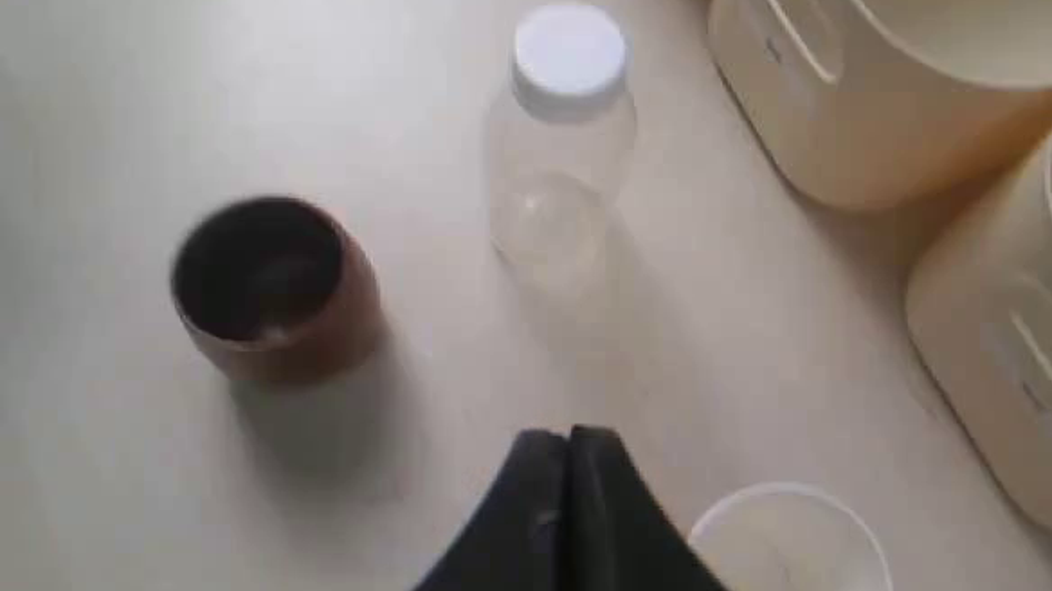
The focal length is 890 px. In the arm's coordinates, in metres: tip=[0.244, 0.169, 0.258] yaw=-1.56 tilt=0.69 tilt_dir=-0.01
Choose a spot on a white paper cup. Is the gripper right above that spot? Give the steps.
White paper cup: pixel (793, 582)
Spot straight below the gripper: (546, 540)
Gap right in the image ≈ 0.105 m
Gap up in the image ≈ -0.016 m
Image right, in the arm's axes = (cos(yaw), sin(yaw)) = (cos(-1.56), sin(-1.56)) = (0.011, -1.000)
Image up, in the arm's axes = (-sin(yaw), cos(yaw)) = (1.000, 0.011)
Move = gap right × image right + gap up × image up = 0.105 × (0.011, -1.000) + (-0.016) × (1.000, 0.011) = (-0.015, -0.105) m
Goal = tip + move = (0.244, 0.169) + (-0.015, -0.105) = (0.229, 0.064) m
Length of the move = √((-0.015)² + (-0.105)²) = 0.106 m
Lined up (within 0.02 m)? 0.106 ≥ 0.02, so no
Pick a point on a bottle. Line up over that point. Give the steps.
Bottle: pixel (562, 132)
Spot straight below the gripper: (546, 540)
Gap right in the image ≈ 0.001 m
Gap up in the image ≈ 0.132 m
Image right, in the arm's axes = (cos(yaw), sin(yaw)) = (cos(-1.56), sin(-1.56)) = (0.011, -1.000)
Image up, in the arm's axes = (-sin(yaw), cos(yaw)) = (1.000, 0.011)
Move = gap right × image right + gap up × image up = 0.001 × (0.011, -1.000) + 0.132 × (1.000, 0.011) = (0.132, 0.000) m
Goal = tip + move = (0.244, 0.169) + (0.132, 0.000) = (0.376, 0.169) m
Length of the move = √(0.132² + 0.000²) = 0.132 m
Lined up before the move (within 0.02 m)? 0.132 ≥ 0.02, so no
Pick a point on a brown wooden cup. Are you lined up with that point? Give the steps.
Brown wooden cup: pixel (274, 287)
Spot straight below the gripper: (546, 540)
Gap right in the image ≈ -0.119 m
Gap up in the image ≈ 0.101 m
Image right, in the arm's axes = (cos(yaw), sin(yaw)) = (cos(-1.56), sin(-1.56)) = (0.011, -1.000)
Image up, in the arm's axes = (-sin(yaw), cos(yaw)) = (1.000, 0.011)
Move = gap right × image right + gap up × image up = -0.119 × (0.011, -1.000) + 0.101 × (1.000, 0.011) = (0.100, 0.120) m
Goal = tip + move = (0.244, 0.169) + (0.100, 0.120) = (0.344, 0.289) m
Length of the move = √(0.100² + 0.120²) = 0.156 m
Lined up (within 0.02 m)? 0.156 ≥ 0.02, so no
